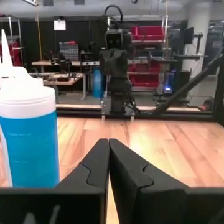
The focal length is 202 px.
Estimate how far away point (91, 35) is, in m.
5.056
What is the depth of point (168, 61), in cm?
435.1
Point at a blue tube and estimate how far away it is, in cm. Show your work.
Position in the image: (24, 134)
Opposite edges: (0, 132), (57, 129)
Apparent size = sqrt((57 - 0)^2 + (132 - 129)^2) = 57 px
Real size: about 4.7 cm
Depth = focal length * real size / apparent size = 202 * 4.7 / 57 = 16.7 cm
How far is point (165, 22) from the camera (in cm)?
455.4
